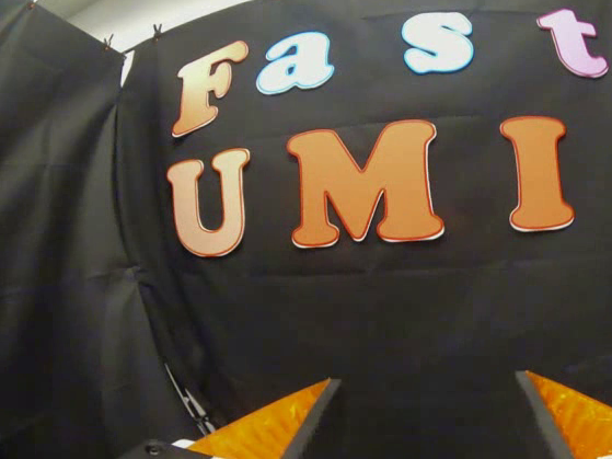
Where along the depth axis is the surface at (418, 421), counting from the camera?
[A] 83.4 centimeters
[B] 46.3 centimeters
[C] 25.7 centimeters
A
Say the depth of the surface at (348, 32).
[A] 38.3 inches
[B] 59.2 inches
A
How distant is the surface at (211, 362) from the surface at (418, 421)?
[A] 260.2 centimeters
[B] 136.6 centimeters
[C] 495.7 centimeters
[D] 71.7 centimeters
D
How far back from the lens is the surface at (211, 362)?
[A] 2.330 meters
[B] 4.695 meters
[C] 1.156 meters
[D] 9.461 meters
C
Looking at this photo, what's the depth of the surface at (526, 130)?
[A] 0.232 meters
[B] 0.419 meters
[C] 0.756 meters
C
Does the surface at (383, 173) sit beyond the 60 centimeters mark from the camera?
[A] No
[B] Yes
B
